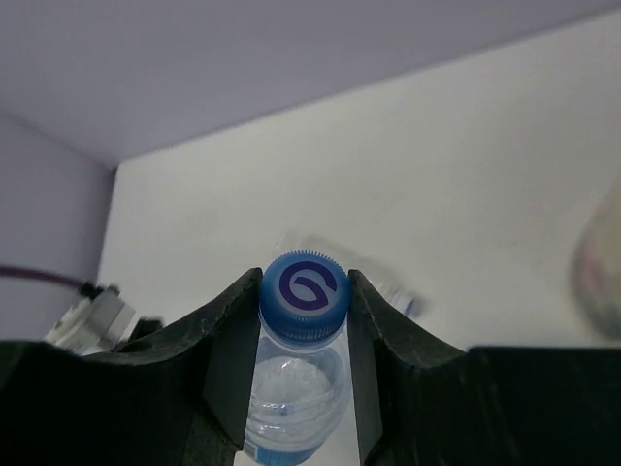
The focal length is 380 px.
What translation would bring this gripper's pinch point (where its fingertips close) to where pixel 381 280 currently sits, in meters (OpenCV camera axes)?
(0.093, 0.050, 0.380)

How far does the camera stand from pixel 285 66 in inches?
23.27

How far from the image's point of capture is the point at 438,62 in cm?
57.4

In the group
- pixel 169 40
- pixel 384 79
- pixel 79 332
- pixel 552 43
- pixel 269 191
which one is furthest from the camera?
pixel 269 191

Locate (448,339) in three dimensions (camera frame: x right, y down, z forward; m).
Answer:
(0.161, 0.135, 0.471)

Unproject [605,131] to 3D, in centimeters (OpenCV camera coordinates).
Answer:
(34.5, -11.9, 45.3)

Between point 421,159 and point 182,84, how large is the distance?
1.354ft

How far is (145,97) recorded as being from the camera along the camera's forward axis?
2.192ft

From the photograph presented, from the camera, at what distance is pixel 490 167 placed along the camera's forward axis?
0.50m

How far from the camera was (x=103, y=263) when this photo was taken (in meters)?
0.82

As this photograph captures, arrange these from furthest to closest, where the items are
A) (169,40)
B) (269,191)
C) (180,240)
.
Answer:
(180,240)
(269,191)
(169,40)

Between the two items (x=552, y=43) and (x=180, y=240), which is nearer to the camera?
(x=552, y=43)

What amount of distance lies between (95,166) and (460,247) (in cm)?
84.7

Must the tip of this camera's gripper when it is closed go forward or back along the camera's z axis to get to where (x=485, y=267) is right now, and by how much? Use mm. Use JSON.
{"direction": "forward", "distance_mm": 325}

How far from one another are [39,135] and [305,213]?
62.2cm

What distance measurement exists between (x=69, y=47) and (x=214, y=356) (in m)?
0.67

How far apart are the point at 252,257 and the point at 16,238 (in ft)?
1.62

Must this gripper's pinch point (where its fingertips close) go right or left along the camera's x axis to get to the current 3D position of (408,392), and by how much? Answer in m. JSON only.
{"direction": "right", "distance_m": 0.017}

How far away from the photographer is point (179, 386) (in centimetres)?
6.1

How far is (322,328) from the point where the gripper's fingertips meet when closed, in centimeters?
2.8

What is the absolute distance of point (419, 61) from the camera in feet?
1.88

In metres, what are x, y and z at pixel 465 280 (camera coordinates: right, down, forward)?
(0.185, 0.063, 0.481)

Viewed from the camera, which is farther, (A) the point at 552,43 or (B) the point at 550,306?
(A) the point at 552,43

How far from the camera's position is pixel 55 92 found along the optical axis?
0.67 metres

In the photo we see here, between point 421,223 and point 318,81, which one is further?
point 318,81

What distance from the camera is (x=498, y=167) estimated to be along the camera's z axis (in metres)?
0.50

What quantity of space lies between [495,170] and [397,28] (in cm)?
23.4
